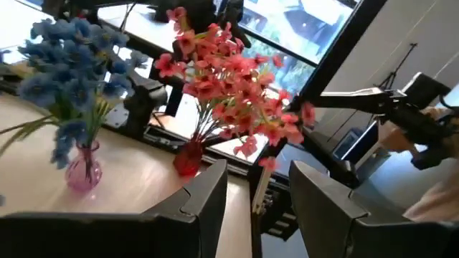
Question: how much do we shift the wrist sideways to center the fingers on the pink vase at column 83, row 173
In inches, please. Round it.
Answer: Around 12 inches to the left.

Question: To aim at the pink vase at column 83, row 173, must I shift up or down in what my camera sees?
Answer: Shift down.

Question: Estimate the camera's range to the pink vase at column 83, row 173. In inches, please. Round it.
Answer: 17 inches from the camera.

